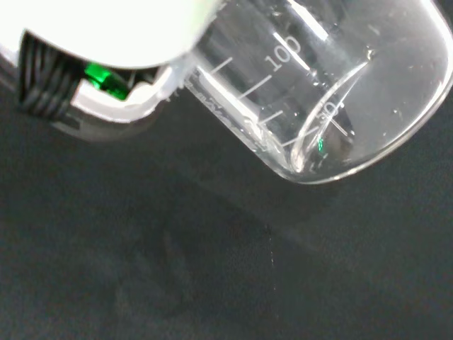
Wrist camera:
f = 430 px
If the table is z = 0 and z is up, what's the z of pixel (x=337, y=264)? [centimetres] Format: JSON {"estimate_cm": 0.0}
